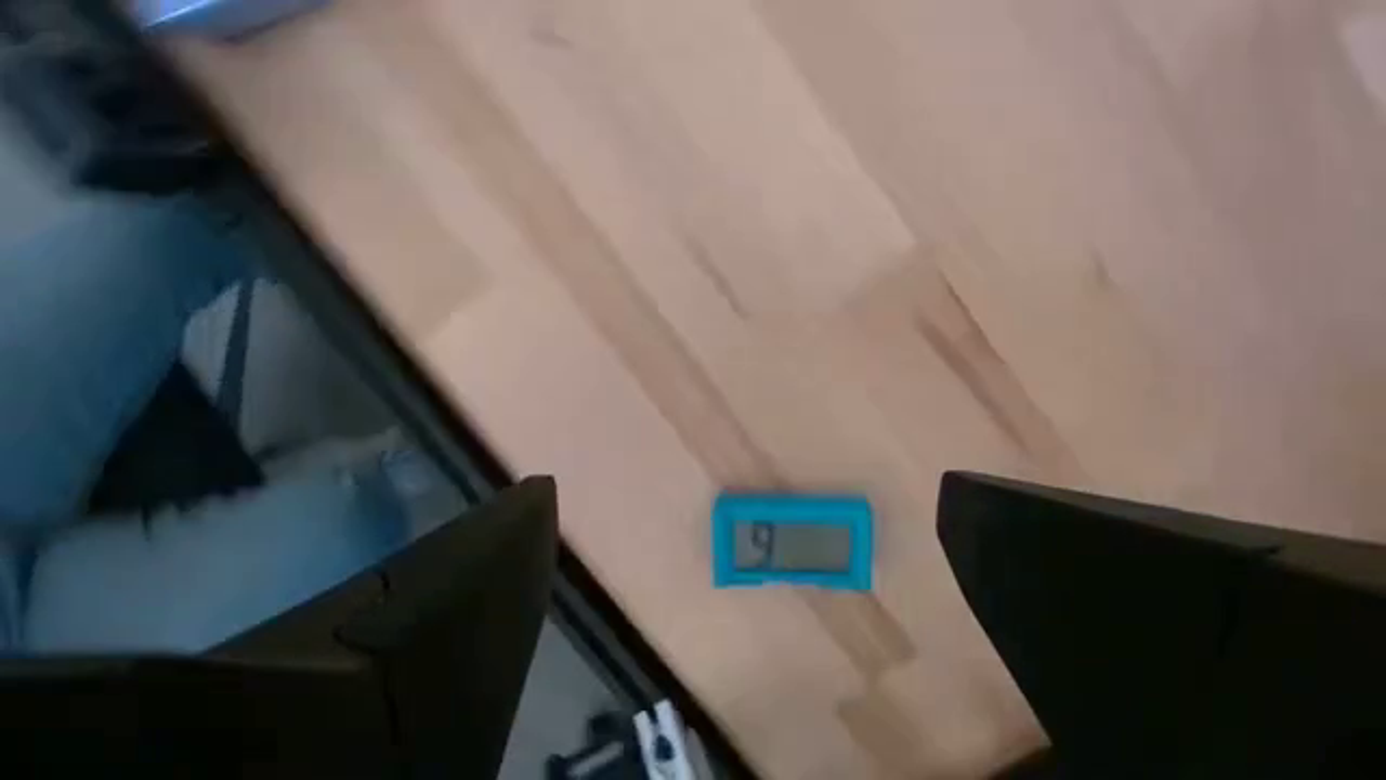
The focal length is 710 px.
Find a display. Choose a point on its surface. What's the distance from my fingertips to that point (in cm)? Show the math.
Where the fingertips would meet: pixel (758, 508), depth: about 10.9 cm
Display: pixel (795, 542), depth: about 27.9 cm
Ahead = object depth - fingertip depth = 27.9 - 10.9 = 17.0 cm
Right of the fingertips: about 3.1 cm
Down from the fingertips: about 4.2 cm
Distance = sqrt(ahead^2 + right^2 + down^2) = sqrt(17.0^2 + 3.1^2 + 4.2^2) = 17.8 cm
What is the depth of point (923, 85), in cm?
24.6
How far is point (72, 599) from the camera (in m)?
0.607
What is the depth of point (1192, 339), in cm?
25.3
